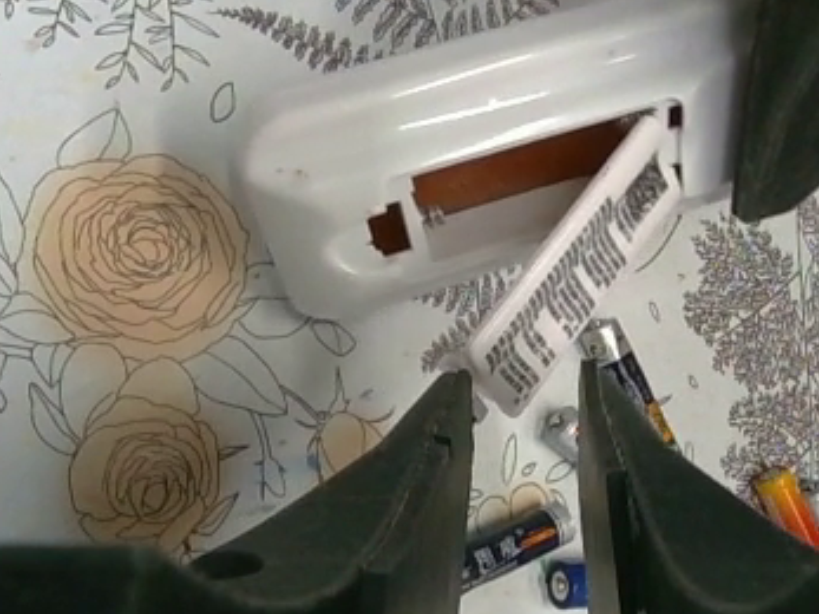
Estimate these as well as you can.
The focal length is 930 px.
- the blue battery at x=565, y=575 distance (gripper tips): 71 mm
